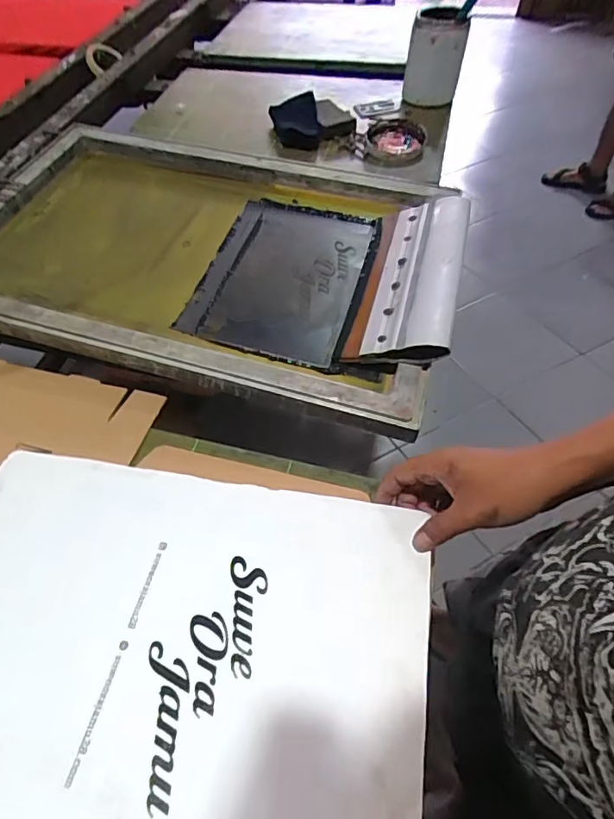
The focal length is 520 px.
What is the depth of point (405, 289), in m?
0.647
